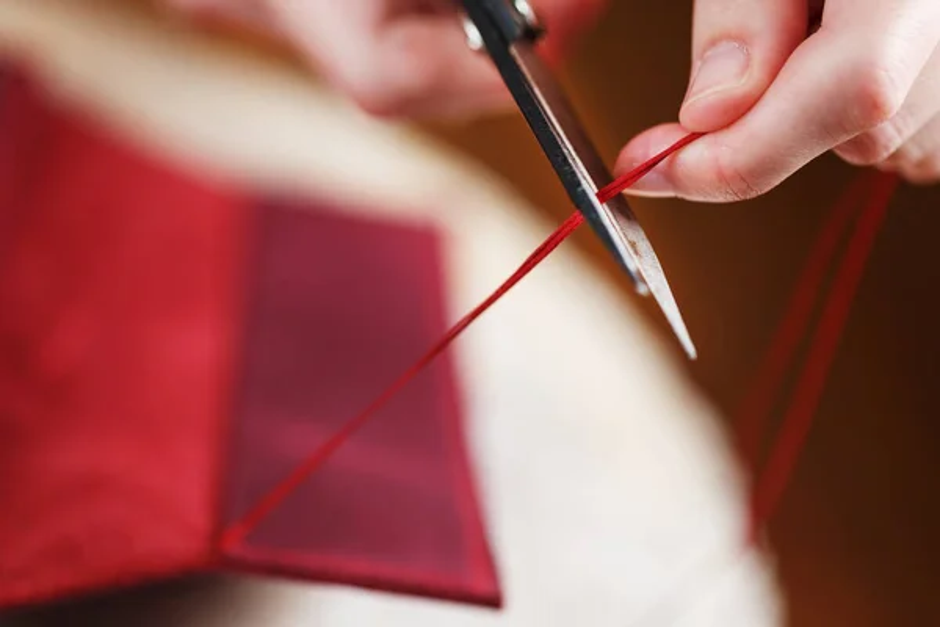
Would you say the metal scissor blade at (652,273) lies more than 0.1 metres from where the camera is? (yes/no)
Yes

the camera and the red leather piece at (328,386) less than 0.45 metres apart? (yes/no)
Yes

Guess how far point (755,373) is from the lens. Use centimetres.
It's 32.5 centimetres away.

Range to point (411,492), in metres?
Somewhere near 0.291 metres.

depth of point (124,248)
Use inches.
13.3 inches.

